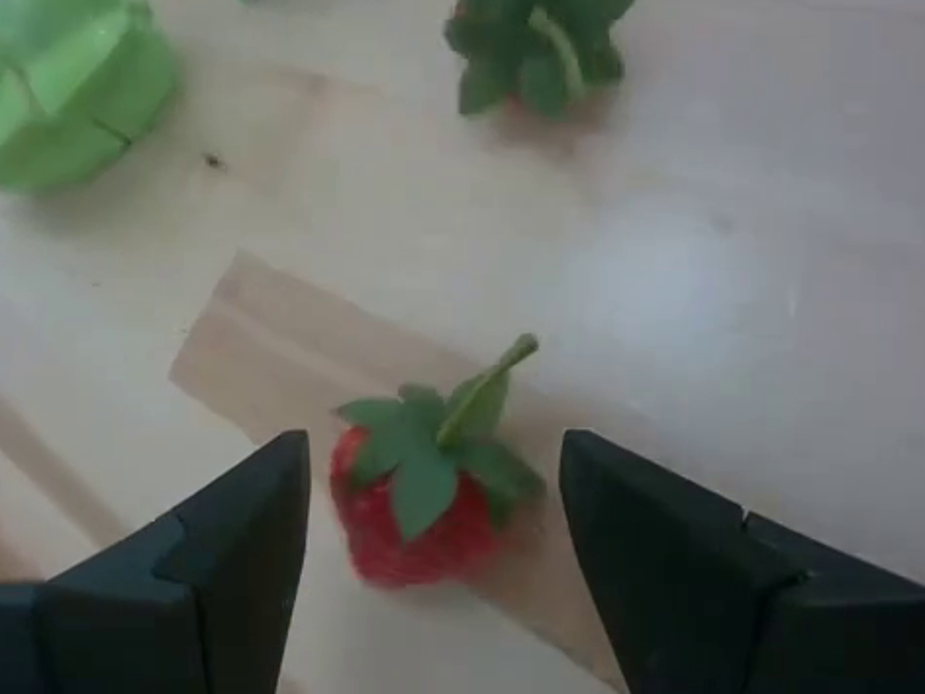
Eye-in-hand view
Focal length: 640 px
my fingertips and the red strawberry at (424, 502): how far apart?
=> 17 mm, roughly.
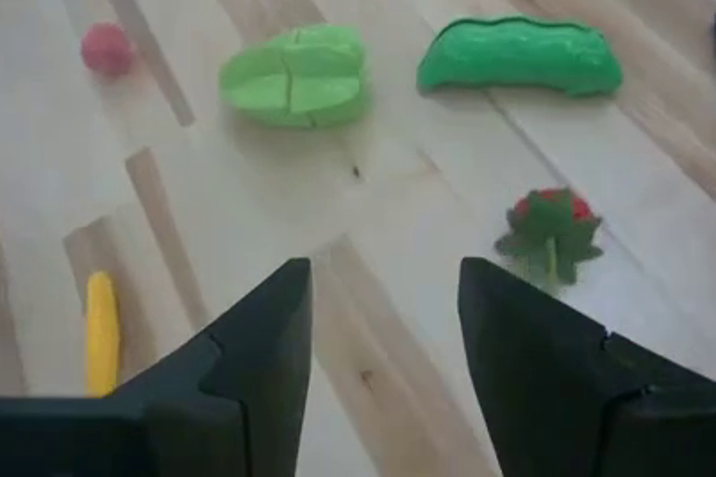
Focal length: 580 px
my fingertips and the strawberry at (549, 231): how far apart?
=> 136 mm, roughly.
